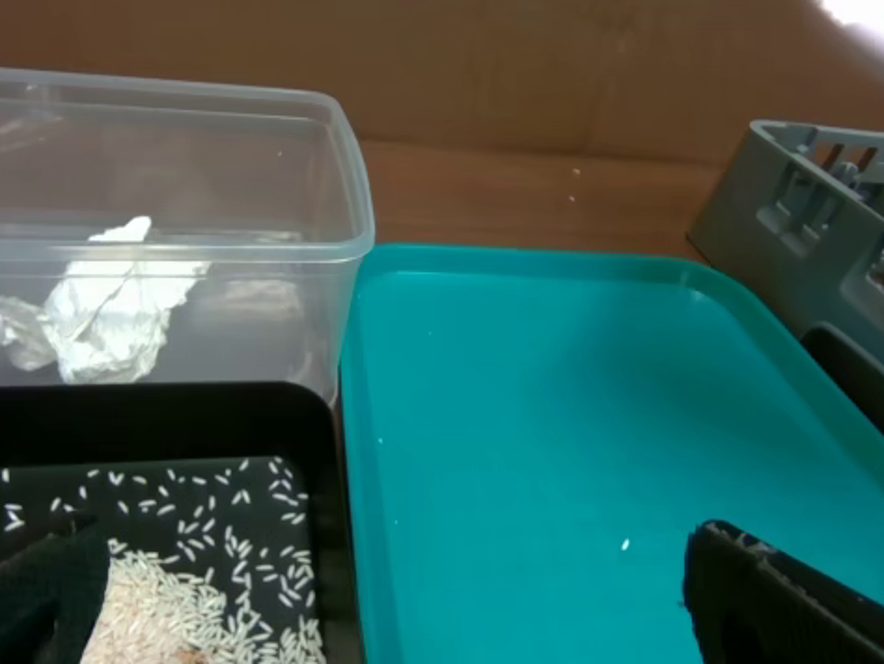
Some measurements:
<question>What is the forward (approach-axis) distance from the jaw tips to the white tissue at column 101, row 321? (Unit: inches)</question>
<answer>6.2 in</answer>
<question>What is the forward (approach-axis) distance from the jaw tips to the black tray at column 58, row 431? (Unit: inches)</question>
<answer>5.5 in</answer>
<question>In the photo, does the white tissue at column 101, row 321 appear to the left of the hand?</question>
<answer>yep</answer>
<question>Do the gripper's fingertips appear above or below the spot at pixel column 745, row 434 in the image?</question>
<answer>below</answer>
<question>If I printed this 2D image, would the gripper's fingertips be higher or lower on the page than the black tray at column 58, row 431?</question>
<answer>lower</answer>
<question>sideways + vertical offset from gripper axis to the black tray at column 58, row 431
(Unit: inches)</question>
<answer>left: 5.7 in and down: 3.1 in</answer>
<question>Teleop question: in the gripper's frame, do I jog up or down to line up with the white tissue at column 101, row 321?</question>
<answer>down</answer>
